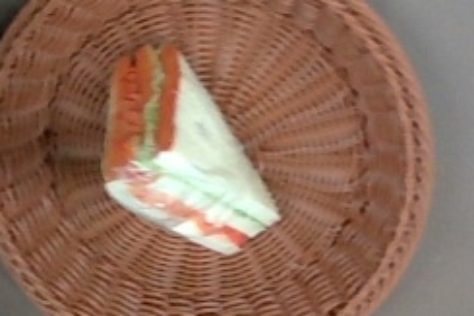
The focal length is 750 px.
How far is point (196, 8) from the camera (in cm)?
49.1
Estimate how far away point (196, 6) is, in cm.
49.1
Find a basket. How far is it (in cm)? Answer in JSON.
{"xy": [378, 252], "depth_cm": 49.0}
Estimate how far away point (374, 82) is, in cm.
46.9
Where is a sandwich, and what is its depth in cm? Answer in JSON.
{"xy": [184, 159], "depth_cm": 39.8}
